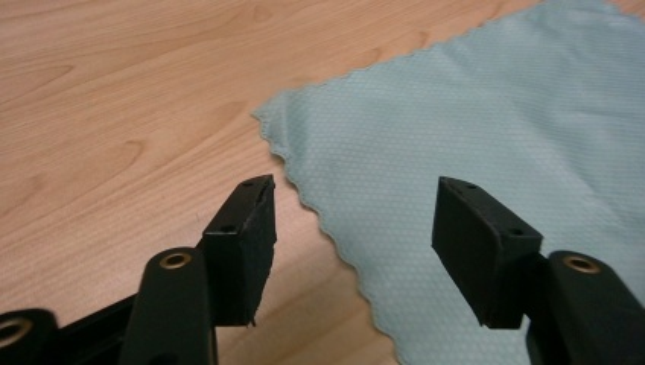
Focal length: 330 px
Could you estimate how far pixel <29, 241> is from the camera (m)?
0.128 m
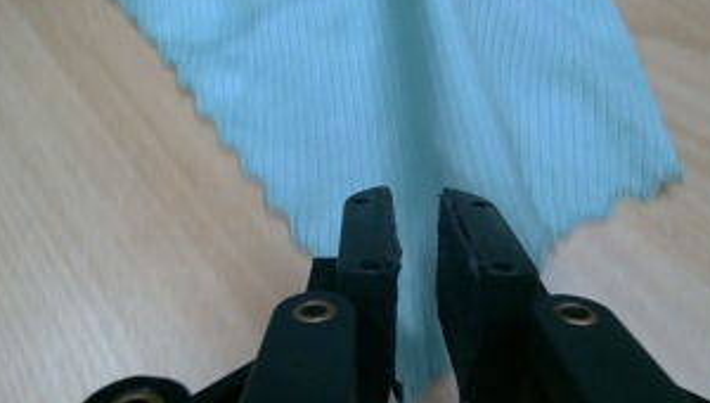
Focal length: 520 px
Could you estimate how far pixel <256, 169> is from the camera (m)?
0.149 m
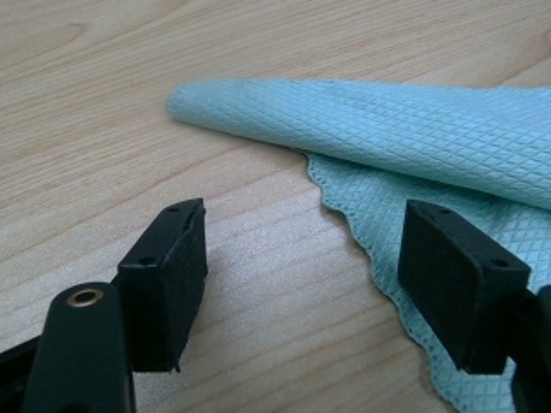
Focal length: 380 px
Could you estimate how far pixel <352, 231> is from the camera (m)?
0.114 m
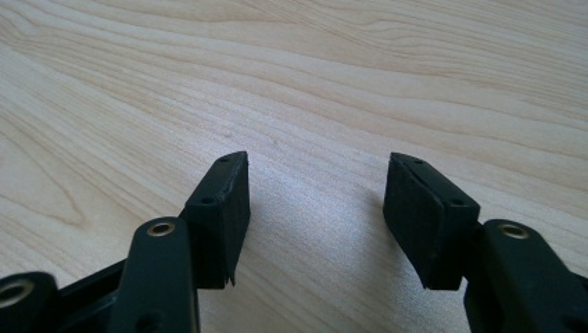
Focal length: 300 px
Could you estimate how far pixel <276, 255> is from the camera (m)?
0.101 m
